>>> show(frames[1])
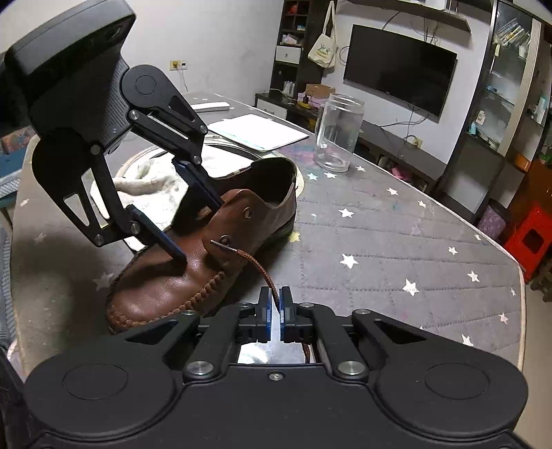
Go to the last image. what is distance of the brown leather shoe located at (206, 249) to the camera It's about 0.20 m away.
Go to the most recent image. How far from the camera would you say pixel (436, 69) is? Roughly 1.56 m.
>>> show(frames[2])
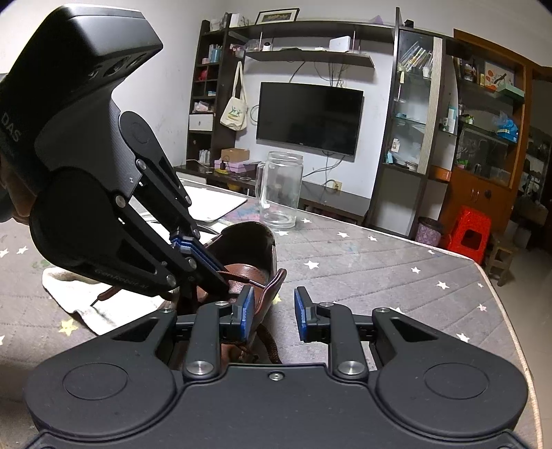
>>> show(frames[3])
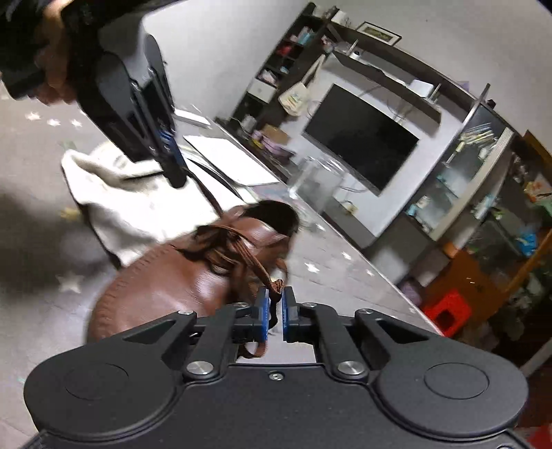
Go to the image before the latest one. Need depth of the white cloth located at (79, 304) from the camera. Roughly 0.22 m from the viewpoint.
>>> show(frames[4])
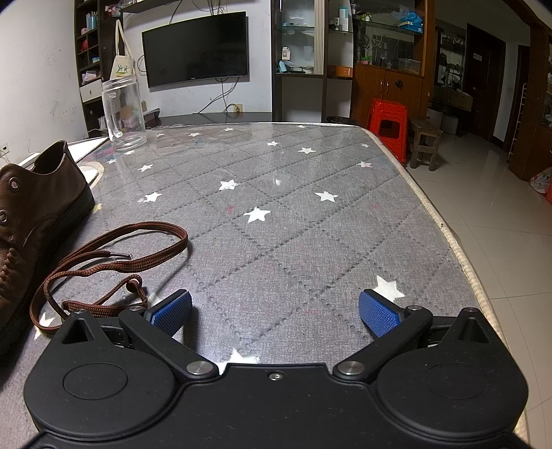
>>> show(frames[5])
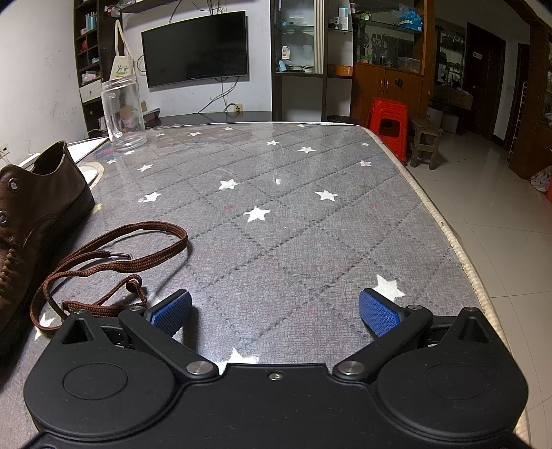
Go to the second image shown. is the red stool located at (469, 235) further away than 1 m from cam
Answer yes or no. yes
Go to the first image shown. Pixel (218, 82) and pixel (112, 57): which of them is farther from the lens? Pixel (218, 82) sits farther back.
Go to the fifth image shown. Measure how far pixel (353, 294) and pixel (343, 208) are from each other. My estimate is 0.10 m.
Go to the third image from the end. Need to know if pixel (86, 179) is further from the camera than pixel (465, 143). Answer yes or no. no
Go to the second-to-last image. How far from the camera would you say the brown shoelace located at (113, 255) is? Looks like 0.18 m.
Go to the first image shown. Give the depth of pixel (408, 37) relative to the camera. Close to 1.57 m.
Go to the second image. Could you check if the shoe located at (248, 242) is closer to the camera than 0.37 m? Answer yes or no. yes
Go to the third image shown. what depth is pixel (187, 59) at About 1.76 m from the camera.
